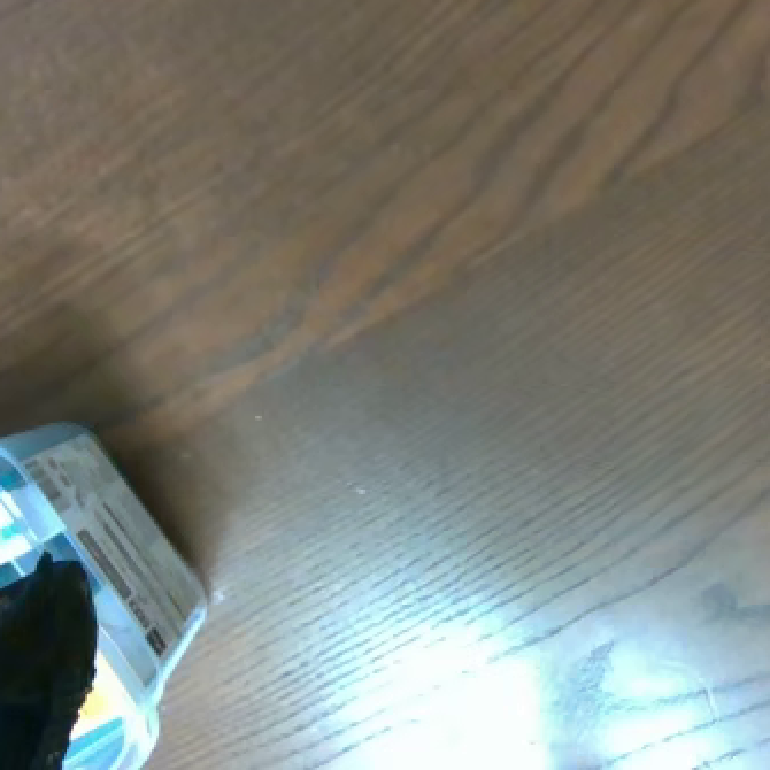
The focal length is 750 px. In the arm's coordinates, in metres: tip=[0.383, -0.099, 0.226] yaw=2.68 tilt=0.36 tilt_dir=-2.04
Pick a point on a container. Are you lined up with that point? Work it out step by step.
Container: at (24, 493)
Going straight down, the gripper lands at: (460, 397)
Gap right in the image ~ -0.152 m
Gap up in the image ~ -0.027 m
Image right, in the arm's axes = (cos(yaw), sin(yaw)) = (cos(2.68), sin(2.68)) = (-0.895, 0.445)
Image up, in the arm's axes = (-sin(yaw), cos(yaw)) = (-0.445, -0.895)
Move = gap right * image right + gap up * image up = -0.152 * (-0.895, 0.445) + (-0.027) * (-0.445, -0.895) = (0.148, -0.043) m
Target = tip + move = (0.383, -0.099) + (0.148, -0.043) = (0.531, -0.142) m
Length of the move = sqrt(0.148**2 + (-0.043)**2) = 0.154 m
Lined up (within 0.02 m)? 0.154 >= 0.02, so no
